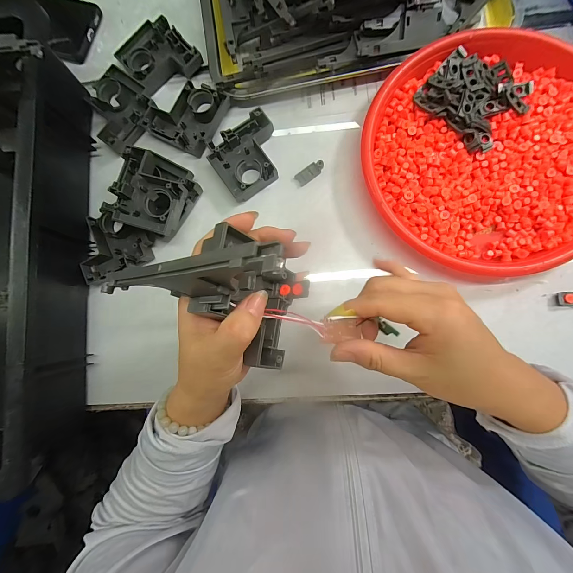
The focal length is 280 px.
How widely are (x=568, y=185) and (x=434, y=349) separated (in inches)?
10.43

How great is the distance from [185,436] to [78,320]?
7.72 inches

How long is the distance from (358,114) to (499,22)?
0.622ft

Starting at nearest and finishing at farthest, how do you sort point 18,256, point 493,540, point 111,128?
1. point 493,540
2. point 18,256
3. point 111,128

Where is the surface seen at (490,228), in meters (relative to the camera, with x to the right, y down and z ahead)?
(0.218, -0.062, 0.295)

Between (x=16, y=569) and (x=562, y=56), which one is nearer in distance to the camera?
(x=562, y=56)

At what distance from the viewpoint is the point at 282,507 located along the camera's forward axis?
0.619 ft

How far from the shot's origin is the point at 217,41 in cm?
32.8

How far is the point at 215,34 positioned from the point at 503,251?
0.410 metres

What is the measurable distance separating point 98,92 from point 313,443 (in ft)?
1.519

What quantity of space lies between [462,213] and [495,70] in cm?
16.6

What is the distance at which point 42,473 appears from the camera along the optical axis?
0.620 m

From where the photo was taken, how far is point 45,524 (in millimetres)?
627

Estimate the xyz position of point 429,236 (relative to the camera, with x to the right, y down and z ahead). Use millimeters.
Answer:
(147, -51, 284)

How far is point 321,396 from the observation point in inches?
11.92

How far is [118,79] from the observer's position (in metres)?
0.337

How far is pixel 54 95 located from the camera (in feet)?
0.916

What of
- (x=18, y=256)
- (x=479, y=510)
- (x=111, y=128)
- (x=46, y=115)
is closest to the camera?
(x=479, y=510)

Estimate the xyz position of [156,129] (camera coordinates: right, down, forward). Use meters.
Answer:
(-0.156, -0.188, 0.331)

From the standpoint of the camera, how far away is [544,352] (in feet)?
0.949

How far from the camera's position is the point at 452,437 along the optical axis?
407 mm

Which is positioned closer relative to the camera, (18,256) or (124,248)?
(18,256)

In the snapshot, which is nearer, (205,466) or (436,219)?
(205,466)
